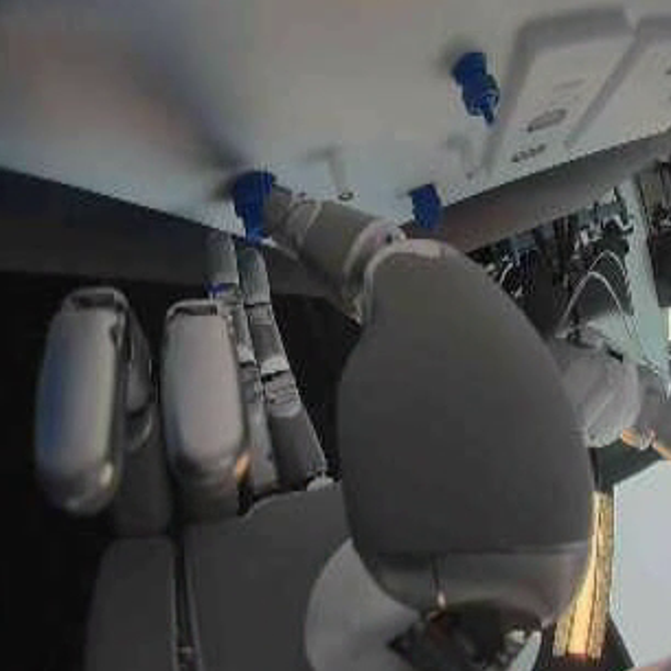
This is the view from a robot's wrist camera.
Estimate the extra distance from the camera to point column 283, row 169 compared with point column 387, row 49. Measure in centimetres.
Answer: About 5.0 cm.
Give the 3D distance separating point column 314, row 27 and point column 387, row 49. Measure in centimetres.
Answer: About 2.6 cm.
Quick one: depth of point column 538, row 27? Measure in centimetres.
Answer: About 6.8 cm.
Quick one: depth of point column 321, row 23? Measure in centimetres.
Answer: About 6.2 cm.
Which is farther out, point column 380, row 180 or point column 314, row 27?
Answer: Point column 380, row 180.
camera to point column 509, row 31 distance pls
Measure in centimetres.
Answer: About 7.1 cm.
Checking: how far is point column 321, row 23 from point column 380, row 180? Measure in centimetres.
Answer: About 10.8 cm.
